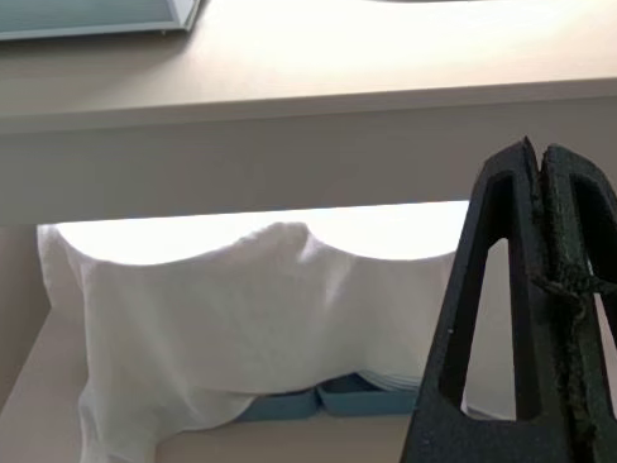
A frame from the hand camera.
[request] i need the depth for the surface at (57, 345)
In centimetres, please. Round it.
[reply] 110 cm
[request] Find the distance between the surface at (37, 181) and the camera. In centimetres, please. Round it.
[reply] 61 cm
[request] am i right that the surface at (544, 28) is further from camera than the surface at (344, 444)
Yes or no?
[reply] no
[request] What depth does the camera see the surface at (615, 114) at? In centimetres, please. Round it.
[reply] 50 cm
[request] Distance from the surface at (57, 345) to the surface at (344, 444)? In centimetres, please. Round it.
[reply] 40 cm
